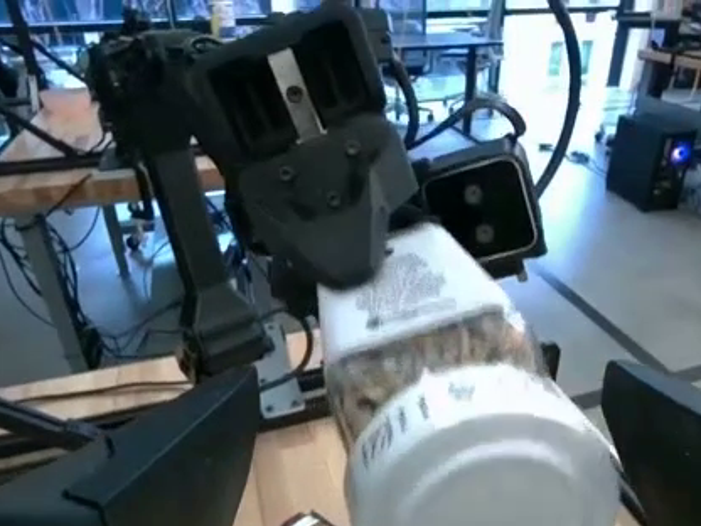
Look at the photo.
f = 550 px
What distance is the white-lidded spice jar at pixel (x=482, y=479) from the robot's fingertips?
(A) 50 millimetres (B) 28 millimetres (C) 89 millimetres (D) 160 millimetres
B
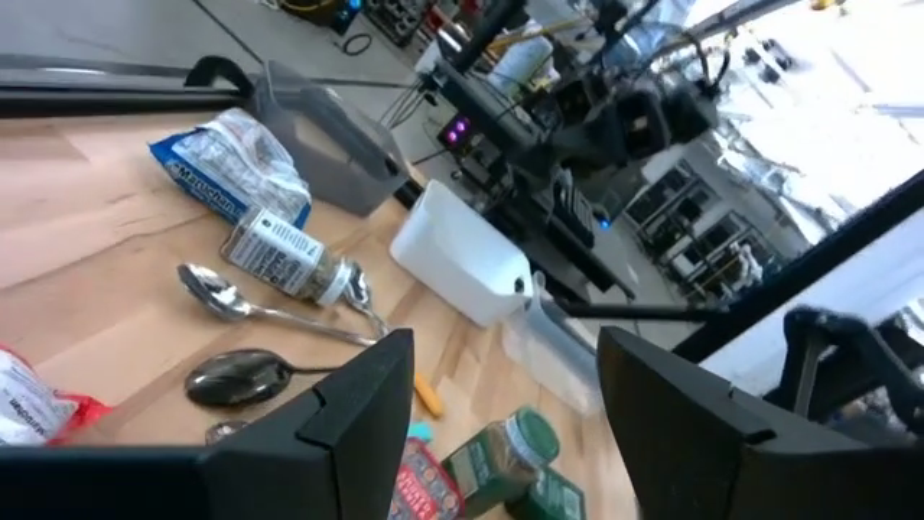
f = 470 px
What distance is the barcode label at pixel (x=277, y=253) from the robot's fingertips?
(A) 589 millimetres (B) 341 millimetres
B
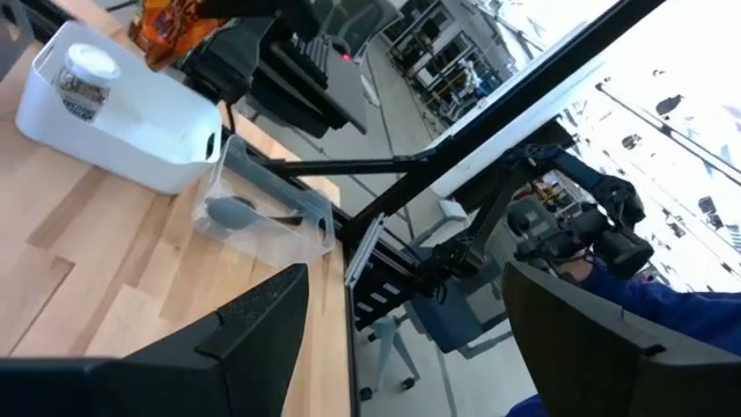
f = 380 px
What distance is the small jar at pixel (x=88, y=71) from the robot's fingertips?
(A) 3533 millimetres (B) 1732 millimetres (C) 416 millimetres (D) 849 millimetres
C
